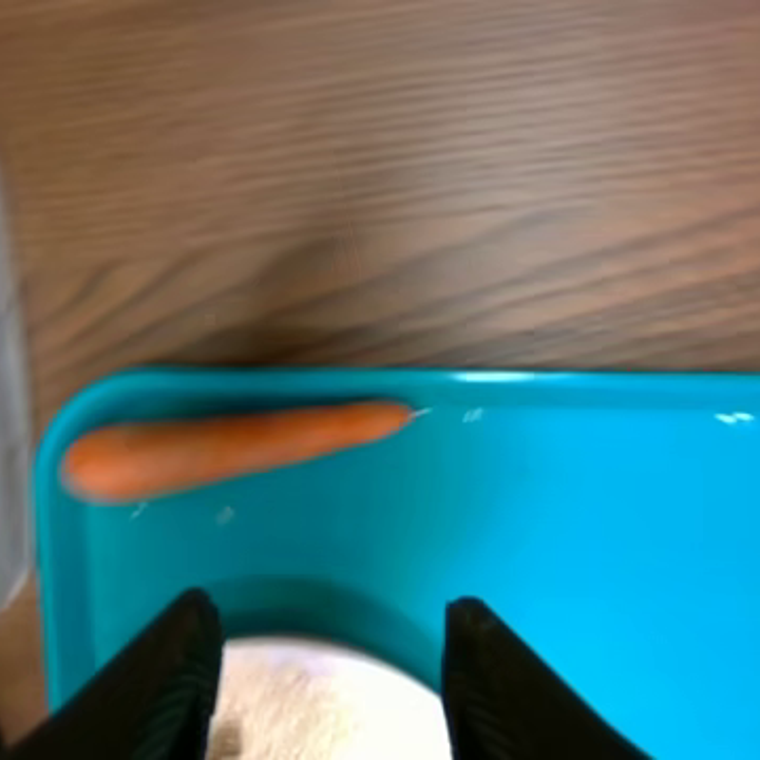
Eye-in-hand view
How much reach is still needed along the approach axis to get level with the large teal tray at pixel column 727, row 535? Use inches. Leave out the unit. 5.3
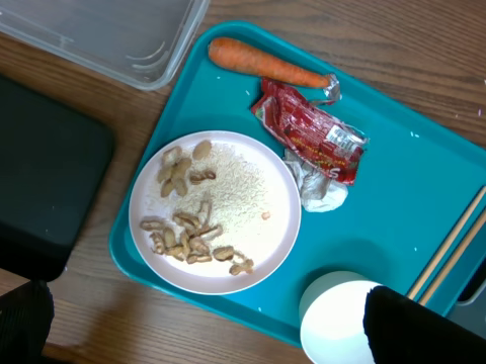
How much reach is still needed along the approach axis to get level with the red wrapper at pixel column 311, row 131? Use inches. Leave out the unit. 10.4
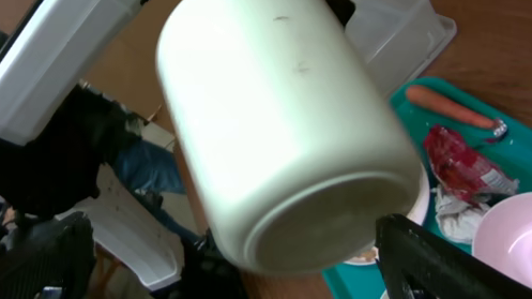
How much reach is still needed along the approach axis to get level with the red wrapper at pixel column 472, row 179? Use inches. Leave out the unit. 9.9
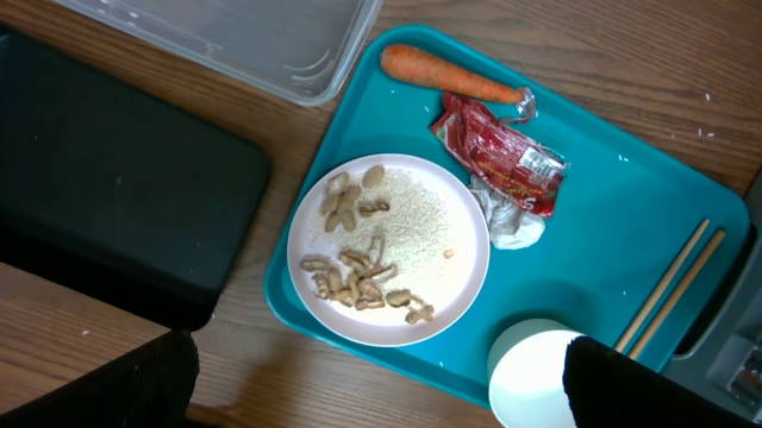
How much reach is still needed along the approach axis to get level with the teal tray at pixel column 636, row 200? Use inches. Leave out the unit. 10.8
